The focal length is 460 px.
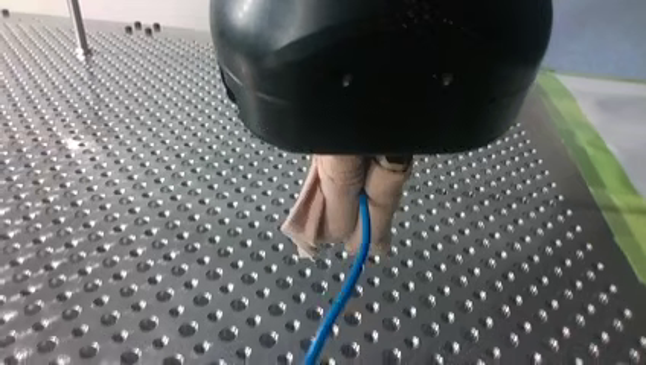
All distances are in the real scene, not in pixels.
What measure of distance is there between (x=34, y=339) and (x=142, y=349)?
0.05 m

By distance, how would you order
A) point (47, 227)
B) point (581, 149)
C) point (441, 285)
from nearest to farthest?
point (441, 285) → point (47, 227) → point (581, 149)

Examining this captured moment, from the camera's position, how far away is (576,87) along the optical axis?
0.60 metres

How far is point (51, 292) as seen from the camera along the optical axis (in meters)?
0.24

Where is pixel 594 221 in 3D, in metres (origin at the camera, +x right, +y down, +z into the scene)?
(0.191, 0.018, 0.333)

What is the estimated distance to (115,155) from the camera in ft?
1.22

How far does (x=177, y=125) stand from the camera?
422mm

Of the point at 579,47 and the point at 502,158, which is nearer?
the point at 502,158

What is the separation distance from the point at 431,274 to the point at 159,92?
1.167 feet

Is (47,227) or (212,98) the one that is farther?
(212,98)

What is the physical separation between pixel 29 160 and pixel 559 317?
14.86 inches

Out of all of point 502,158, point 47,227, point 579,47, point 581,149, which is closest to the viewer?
point 47,227

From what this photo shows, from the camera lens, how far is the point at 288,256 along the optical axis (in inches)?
10.97

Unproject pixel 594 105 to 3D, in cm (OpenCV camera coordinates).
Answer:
(31.0, -10.6, 54.0)

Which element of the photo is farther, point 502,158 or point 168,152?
point 502,158

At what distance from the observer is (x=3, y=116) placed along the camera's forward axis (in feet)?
1.35

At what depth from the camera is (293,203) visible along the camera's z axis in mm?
327

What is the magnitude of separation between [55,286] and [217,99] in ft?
0.91

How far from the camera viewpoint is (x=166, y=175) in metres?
0.35

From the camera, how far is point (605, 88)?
23.70 inches

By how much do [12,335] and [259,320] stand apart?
115 mm

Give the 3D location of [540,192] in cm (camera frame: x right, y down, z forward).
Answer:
(16.5, -0.3, 36.2)

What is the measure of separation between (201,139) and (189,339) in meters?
0.22
